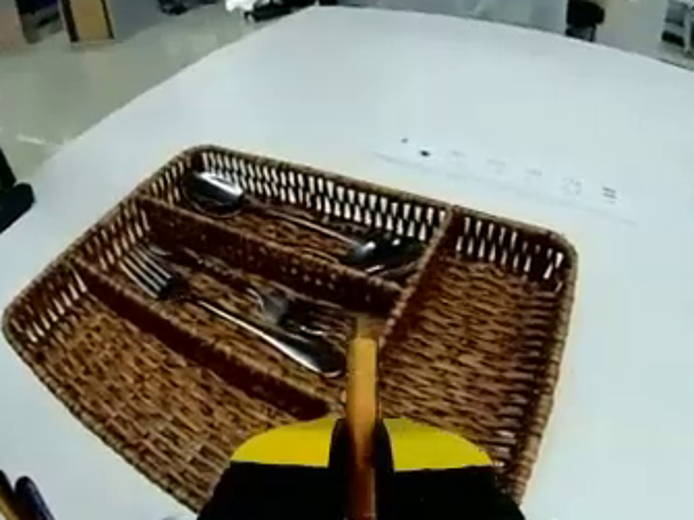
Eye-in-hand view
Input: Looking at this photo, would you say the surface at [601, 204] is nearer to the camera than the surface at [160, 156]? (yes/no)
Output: yes
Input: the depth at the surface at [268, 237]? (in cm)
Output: 35
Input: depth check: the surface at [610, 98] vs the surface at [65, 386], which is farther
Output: surface at [610, 98]
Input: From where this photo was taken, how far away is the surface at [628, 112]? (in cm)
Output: 52
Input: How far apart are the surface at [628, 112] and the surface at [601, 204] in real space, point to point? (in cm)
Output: 27
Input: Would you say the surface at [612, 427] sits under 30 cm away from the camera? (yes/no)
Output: yes
